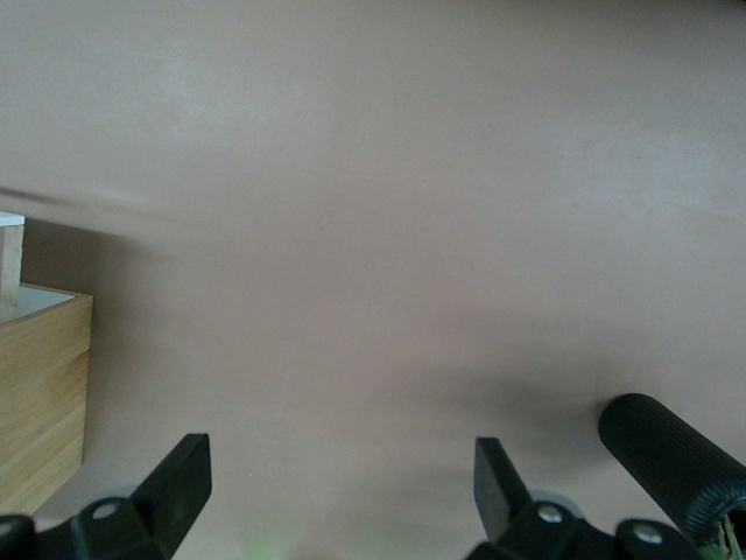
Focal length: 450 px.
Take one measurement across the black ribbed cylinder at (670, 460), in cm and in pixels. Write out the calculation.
Actual span ≈ 8.7 cm
Opposite edges: (647, 491), (694, 430)
Span in pixels = √((694 − 647)² + (491 − 430)²) = 77 px
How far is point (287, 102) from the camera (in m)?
0.52
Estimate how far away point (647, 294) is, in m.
0.57
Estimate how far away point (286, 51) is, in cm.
51.2
